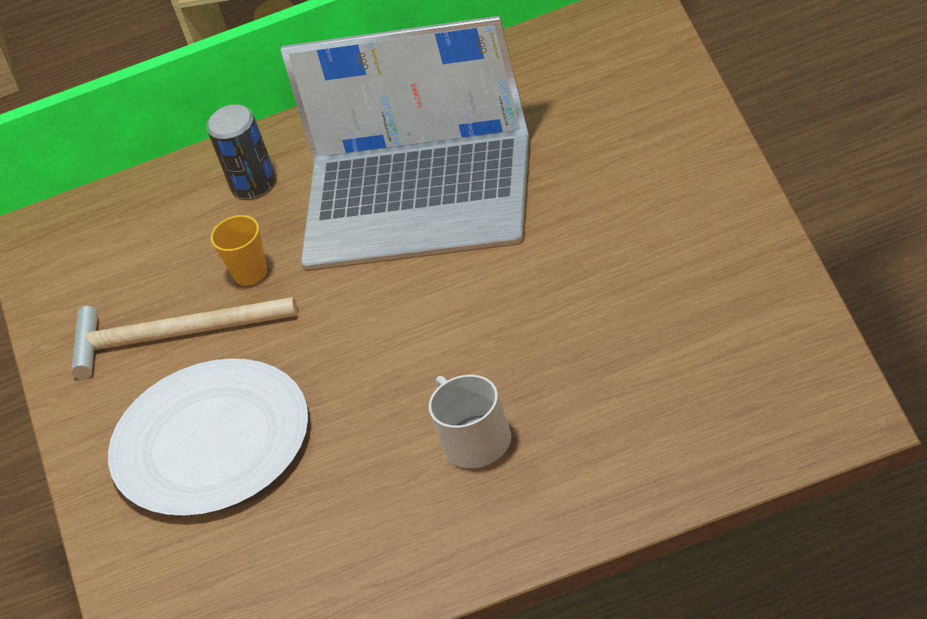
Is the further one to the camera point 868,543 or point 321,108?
point 868,543

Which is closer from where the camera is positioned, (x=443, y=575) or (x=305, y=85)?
(x=443, y=575)

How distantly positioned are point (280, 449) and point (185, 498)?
0.439 ft

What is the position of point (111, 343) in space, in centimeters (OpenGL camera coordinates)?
(-46.6, -4.5, -445.5)

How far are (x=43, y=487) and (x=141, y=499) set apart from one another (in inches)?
54.46

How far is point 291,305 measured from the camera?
14.475 feet

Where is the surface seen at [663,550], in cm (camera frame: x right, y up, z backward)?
(23.9, -28.8, -402.7)

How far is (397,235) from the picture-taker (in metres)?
4.47

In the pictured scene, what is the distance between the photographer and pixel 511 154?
178.42 inches

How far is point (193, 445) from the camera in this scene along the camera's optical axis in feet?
14.12

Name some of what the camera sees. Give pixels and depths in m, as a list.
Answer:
- can (241, 151): 4.548 m
- laptop (410, 143): 4.581 m

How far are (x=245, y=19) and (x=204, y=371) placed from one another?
2.05m

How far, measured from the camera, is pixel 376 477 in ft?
13.76

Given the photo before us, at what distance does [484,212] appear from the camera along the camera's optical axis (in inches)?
175.81

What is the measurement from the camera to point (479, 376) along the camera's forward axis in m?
4.17

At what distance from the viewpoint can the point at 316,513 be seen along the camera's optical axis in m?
4.17

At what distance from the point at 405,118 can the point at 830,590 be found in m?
1.05

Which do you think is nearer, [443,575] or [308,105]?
[443,575]
